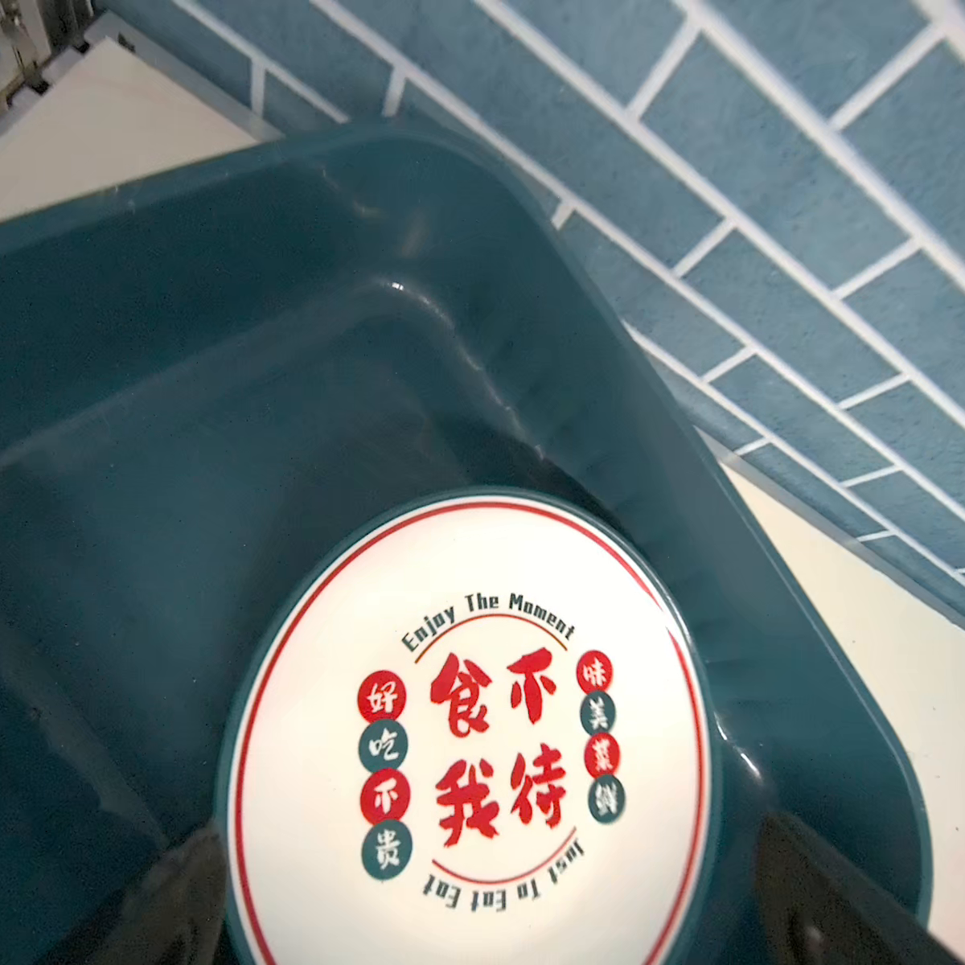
The top plate near (468,769) is placed, relative to the dark teal plastic bin near (76,424), to the right in this shot.
Vertical direction of the top plate near (468,769) from the dark teal plastic bin near (76,424) in the frame: down
